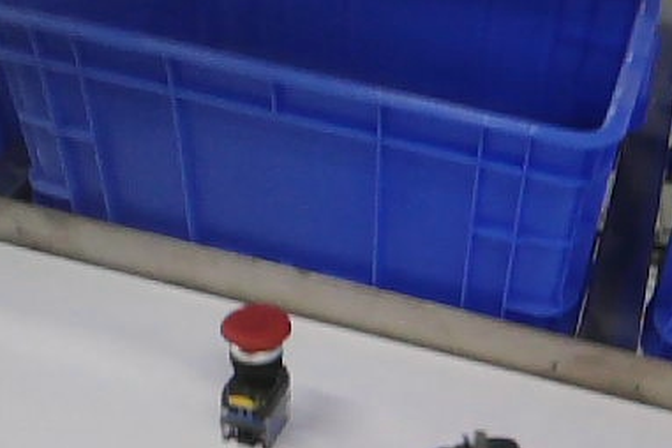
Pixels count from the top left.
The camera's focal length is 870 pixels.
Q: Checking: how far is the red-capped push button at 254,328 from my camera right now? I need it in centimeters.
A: It's about 48 centimeters away.
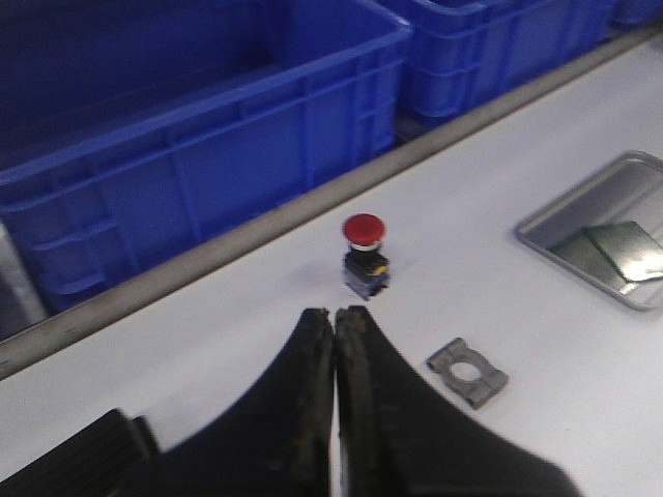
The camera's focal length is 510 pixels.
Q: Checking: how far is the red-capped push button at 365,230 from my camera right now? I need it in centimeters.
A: It's about 44 centimeters away.
